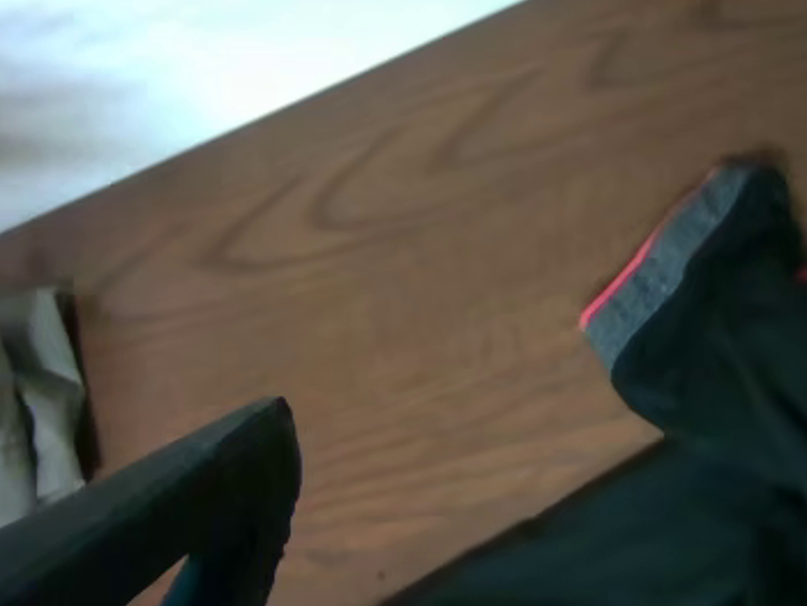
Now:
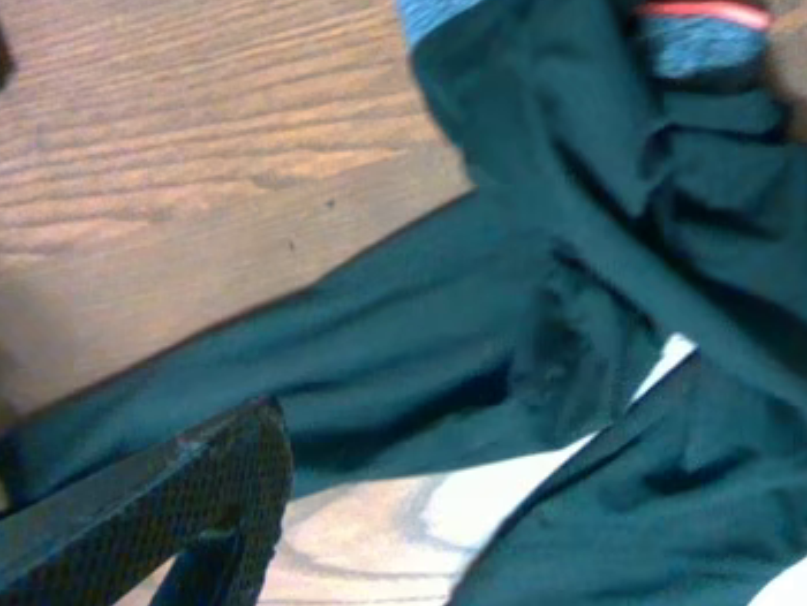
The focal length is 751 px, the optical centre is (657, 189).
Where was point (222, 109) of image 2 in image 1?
hidden
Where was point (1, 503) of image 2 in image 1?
out of view
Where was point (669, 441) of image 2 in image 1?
out of view
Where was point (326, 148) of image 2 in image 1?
[378, 520]
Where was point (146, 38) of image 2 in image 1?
hidden
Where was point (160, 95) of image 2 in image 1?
hidden
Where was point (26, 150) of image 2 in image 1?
hidden
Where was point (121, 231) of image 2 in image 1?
out of view
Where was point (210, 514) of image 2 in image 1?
on the gripper
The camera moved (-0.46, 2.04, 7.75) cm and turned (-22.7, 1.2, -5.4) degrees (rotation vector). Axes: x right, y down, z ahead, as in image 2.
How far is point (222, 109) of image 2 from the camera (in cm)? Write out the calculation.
In image 1: hidden, so can't triangulate
Depth ~ 46.8 cm
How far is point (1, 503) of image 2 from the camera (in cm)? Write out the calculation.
In image 1: out of view, so can't triangulate
Depth ~ 51.2 cm
